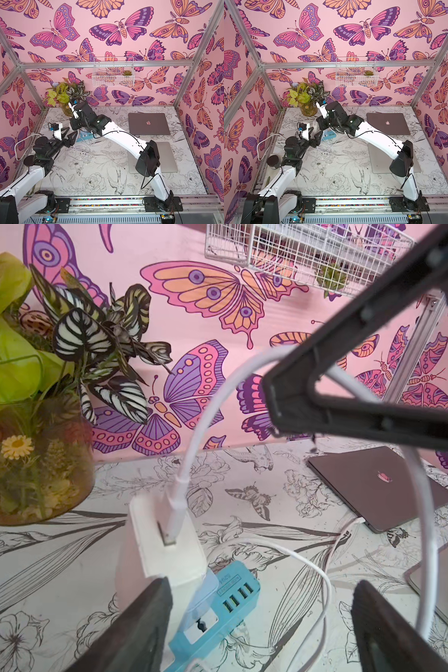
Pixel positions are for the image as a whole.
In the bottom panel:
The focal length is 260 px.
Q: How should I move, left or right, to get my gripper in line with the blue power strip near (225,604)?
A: left
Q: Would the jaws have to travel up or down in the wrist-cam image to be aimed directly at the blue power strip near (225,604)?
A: down
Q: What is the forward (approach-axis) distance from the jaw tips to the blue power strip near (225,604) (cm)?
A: 11.9 cm
